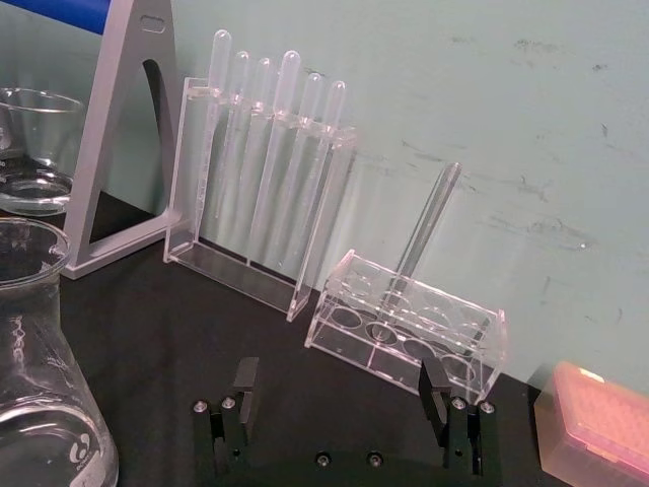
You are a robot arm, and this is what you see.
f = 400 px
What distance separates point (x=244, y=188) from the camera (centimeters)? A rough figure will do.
44 cm
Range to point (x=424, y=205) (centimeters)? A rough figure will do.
38 cm
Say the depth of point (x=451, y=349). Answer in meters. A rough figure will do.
0.40 m
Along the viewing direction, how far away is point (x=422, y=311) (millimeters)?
403 mm
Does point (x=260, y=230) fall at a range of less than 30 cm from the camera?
No
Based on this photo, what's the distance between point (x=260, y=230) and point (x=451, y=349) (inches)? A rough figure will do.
9 in
